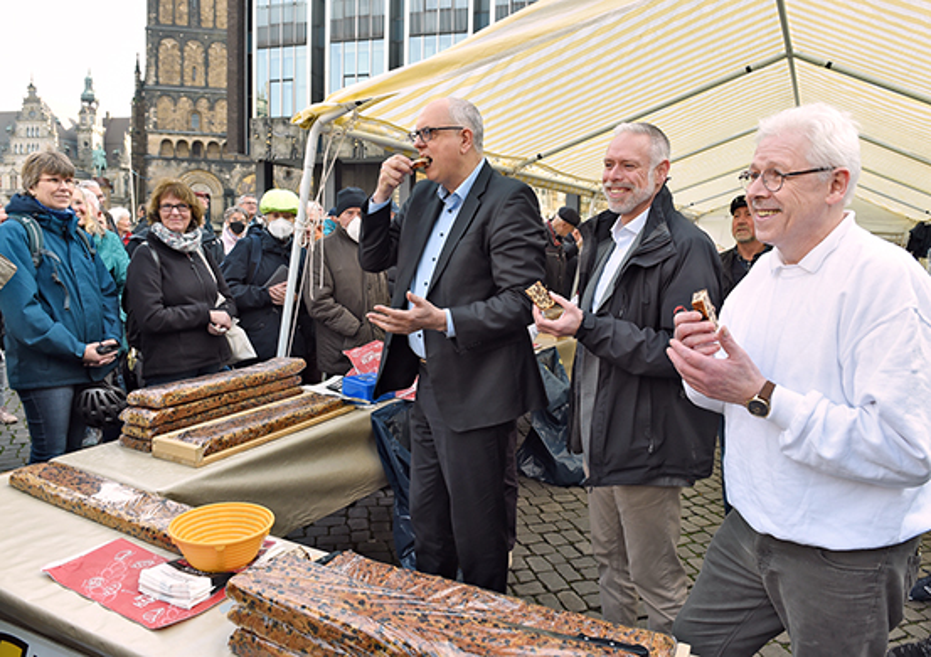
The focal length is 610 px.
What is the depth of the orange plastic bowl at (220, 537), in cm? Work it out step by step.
Edges: (167, 530), (274, 522)
True size ≈ 31.4 cm
Apparent size = √((274 − 167)² + (530 − 522)²) = 107 px
Distance = focal length × true size / apparent size = 610 × 31.4 / 107 = 179.0 cm
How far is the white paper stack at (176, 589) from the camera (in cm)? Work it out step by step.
Edges: (139, 573), (210, 597)
True size ≈ 19.4 cm
Apparent size = √((210 − 139)² + (597 − 573)²) = 75 px
Distance = focal length × true size / apparent size = 610 × 19.4 / 75 = 157.8 cm
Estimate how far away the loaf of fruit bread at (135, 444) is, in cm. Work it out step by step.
Edges: (118, 440), (151, 446)
True size ≈ 14.4 cm
Apparent size = √((151 − 118)² + (446 − 440)²) = 34 px
Distance = focal length × true size / apparent size = 610 × 14.4 / 34 = 258.4 cm
